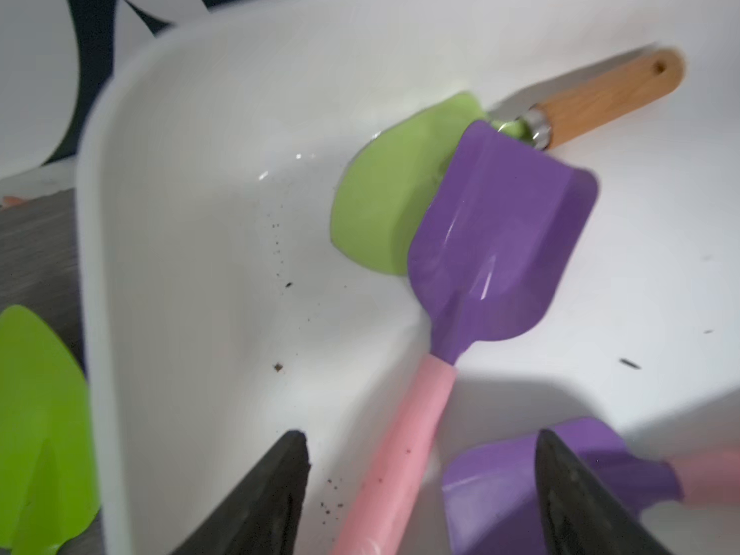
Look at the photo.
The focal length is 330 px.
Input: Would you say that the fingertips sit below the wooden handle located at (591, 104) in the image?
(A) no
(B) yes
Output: B
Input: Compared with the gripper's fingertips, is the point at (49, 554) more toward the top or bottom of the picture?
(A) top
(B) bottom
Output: B
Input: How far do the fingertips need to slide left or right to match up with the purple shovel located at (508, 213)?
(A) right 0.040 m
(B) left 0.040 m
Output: A
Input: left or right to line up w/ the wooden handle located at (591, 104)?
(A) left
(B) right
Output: B
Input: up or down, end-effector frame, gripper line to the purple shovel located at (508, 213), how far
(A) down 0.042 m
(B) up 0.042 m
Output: B
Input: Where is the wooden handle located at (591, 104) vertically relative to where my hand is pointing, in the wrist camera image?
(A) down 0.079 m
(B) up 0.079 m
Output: B
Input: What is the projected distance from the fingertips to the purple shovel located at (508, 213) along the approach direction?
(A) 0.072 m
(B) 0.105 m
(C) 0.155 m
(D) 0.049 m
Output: A
